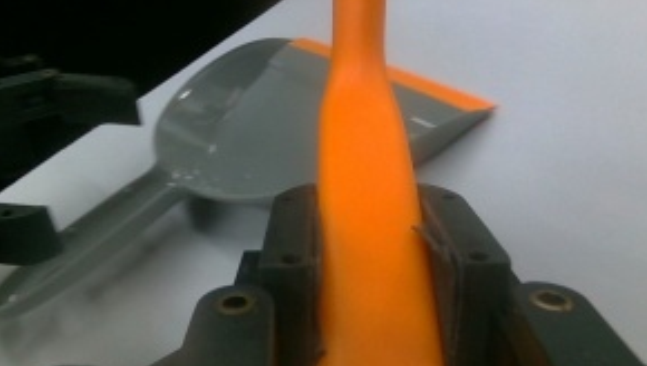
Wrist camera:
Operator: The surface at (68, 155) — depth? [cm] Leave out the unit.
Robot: 37.9
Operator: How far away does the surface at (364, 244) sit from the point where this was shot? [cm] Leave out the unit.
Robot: 8.7
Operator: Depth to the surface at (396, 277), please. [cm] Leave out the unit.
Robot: 8.4
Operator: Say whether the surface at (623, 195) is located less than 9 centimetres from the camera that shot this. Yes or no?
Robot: no
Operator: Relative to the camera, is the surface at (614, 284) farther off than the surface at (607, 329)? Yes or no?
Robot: yes
